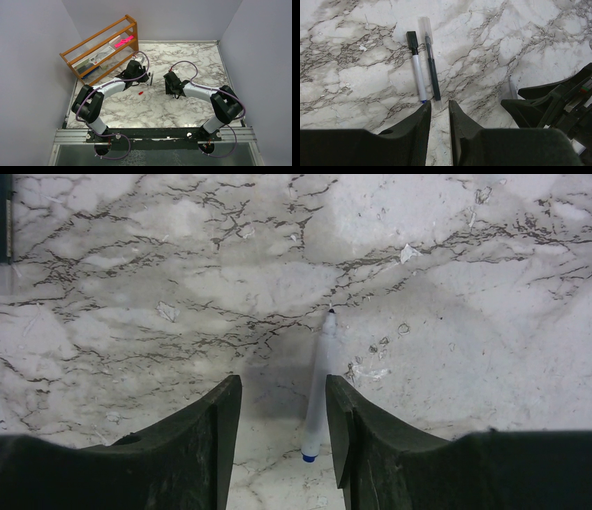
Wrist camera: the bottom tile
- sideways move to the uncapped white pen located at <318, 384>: 2 cm to the right
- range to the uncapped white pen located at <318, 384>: 16 cm
